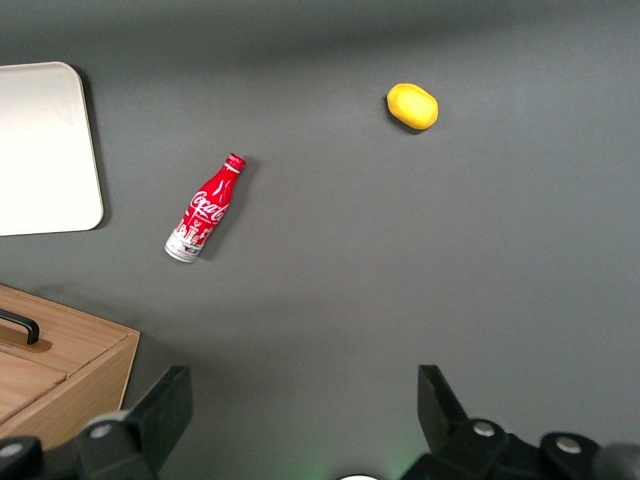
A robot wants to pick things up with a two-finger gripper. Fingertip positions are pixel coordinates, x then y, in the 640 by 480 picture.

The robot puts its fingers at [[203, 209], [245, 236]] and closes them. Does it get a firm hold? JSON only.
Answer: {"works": false, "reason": "finger_hits_object"}

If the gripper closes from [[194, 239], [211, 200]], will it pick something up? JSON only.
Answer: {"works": false, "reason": "too_narrow"}

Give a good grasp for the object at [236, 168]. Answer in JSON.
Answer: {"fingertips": [[191, 195], [227, 221]]}

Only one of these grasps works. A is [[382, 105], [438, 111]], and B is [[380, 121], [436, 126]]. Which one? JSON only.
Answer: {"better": "A", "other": "slips"}

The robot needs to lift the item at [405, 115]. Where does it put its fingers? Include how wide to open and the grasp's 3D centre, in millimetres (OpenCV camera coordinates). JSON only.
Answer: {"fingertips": [[397, 127], [424, 87]], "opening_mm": 72, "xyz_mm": [133, -206, 594]}

